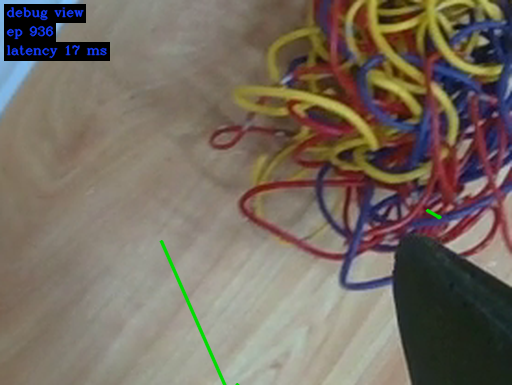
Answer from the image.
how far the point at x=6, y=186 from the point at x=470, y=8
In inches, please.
about 5.0 inches
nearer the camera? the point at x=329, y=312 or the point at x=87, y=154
the point at x=87, y=154
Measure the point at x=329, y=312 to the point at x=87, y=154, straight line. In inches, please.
about 3.5 inches
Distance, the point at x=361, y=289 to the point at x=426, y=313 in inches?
about 4.9 inches
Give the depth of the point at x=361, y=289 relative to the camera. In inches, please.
about 10.0 inches
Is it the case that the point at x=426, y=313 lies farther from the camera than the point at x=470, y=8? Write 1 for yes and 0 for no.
0
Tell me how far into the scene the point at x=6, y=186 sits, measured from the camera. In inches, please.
about 8.3 inches
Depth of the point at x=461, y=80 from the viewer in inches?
about 7.4 inches
